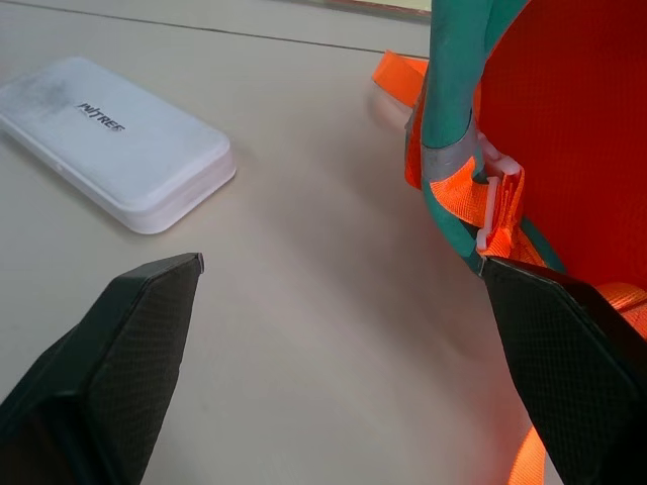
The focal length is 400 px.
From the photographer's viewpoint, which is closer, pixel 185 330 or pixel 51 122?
pixel 185 330

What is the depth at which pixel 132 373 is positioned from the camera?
6.5 cm

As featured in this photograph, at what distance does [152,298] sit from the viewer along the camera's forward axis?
0.07 metres

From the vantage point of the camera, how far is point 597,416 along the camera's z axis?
61 millimetres

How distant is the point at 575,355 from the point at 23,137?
10.96 inches

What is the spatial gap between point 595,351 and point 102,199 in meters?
0.21

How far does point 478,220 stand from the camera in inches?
5.75

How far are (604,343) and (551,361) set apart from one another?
0.01 metres

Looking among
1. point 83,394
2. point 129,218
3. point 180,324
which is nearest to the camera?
point 83,394

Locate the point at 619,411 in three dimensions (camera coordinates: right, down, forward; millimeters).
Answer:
(44, 25, 57)

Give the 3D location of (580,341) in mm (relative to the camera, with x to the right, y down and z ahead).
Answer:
(43, 16, 64)

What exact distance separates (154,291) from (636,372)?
78mm

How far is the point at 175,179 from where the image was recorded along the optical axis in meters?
0.21

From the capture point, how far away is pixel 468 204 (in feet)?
0.48

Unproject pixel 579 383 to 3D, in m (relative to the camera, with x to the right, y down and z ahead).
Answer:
(0.043, 0.023, 0.064)

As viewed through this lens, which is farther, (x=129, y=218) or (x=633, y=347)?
(x=129, y=218)

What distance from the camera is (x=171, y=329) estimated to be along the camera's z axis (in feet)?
0.27

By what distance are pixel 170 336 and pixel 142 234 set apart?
0.516 feet

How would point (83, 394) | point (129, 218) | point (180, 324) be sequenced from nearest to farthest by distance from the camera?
point (83, 394), point (180, 324), point (129, 218)

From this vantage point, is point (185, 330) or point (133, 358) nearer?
point (133, 358)

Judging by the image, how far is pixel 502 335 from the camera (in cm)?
9.1

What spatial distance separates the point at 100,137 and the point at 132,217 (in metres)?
0.06

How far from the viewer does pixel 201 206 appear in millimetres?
240
